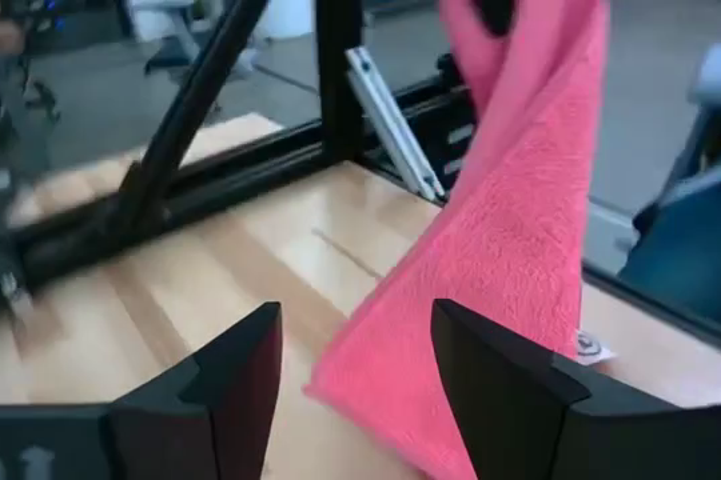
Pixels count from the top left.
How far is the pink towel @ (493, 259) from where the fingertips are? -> 74 millimeters
